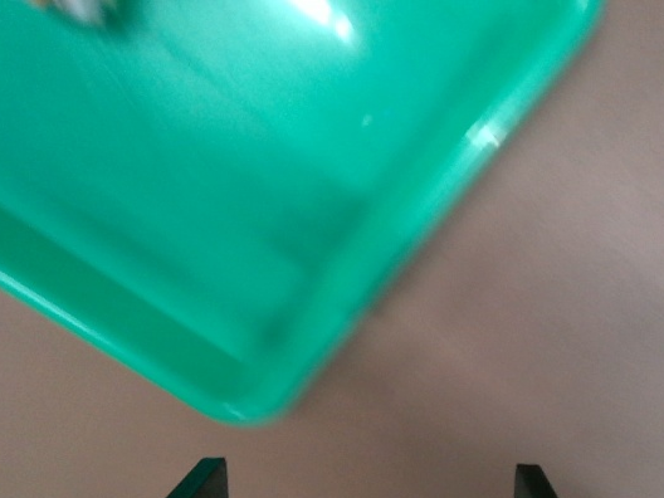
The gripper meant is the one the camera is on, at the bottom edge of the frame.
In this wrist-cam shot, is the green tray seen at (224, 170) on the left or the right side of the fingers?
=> left
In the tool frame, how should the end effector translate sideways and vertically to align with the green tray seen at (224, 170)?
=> left: 6.7 cm, up: 11.7 cm
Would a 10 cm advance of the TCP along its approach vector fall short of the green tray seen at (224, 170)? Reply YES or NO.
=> NO
